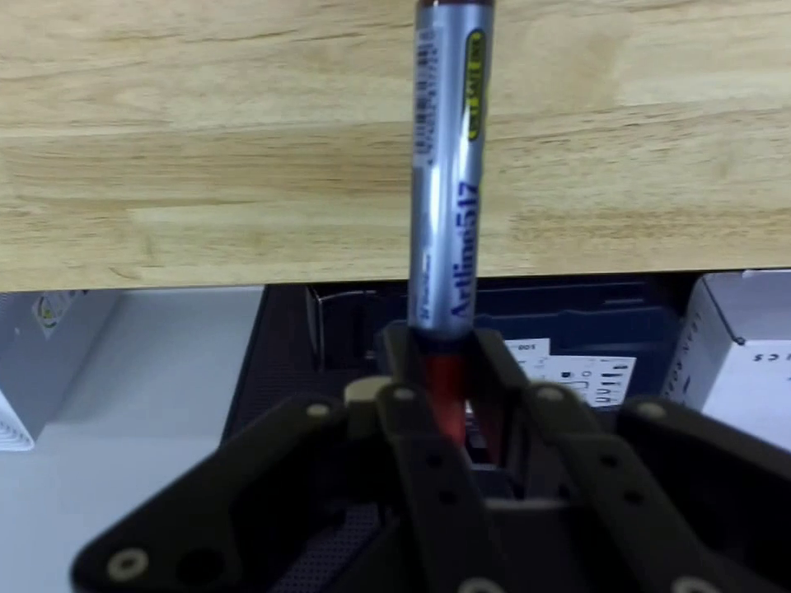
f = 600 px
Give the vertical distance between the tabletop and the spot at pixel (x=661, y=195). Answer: 0.0 cm
